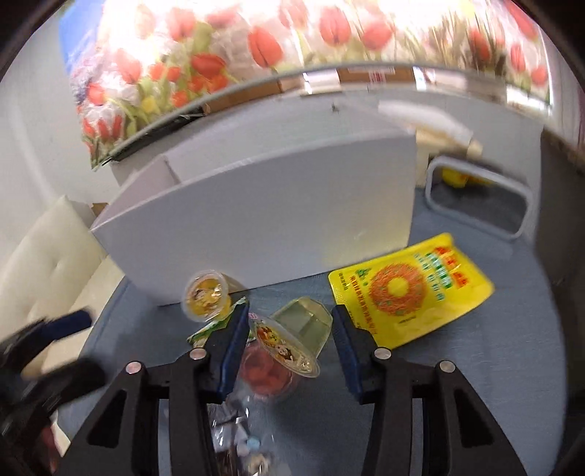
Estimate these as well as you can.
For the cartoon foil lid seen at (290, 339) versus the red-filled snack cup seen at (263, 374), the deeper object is the red-filled snack cup.
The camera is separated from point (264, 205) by 15 centimetres.
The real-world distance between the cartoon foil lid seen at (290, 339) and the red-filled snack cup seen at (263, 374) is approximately 7 centimetres.
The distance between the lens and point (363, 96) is 34 centimetres.
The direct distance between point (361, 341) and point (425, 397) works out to 4 centimetres.
